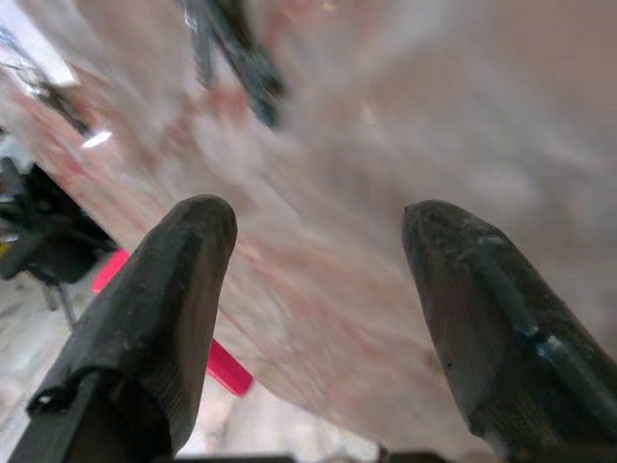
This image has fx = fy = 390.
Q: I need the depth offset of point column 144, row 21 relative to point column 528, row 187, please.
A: around 5.9 centimeters
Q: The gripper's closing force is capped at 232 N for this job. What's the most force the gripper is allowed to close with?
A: 232 N
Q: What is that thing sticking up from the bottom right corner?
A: A black gripper finger
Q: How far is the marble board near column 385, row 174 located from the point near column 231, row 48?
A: around 8.3 centimeters
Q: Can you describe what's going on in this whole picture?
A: Two dark gripper fingers reach over a blurry, pale surface with pinkish-red veins. Some dark, shiny objects lie near the top and upper left. A bright red strip and a black object can be seen beyond the surface's edge on the left.
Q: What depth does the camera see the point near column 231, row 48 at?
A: around 16.1 centimeters
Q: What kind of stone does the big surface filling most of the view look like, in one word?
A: Marble
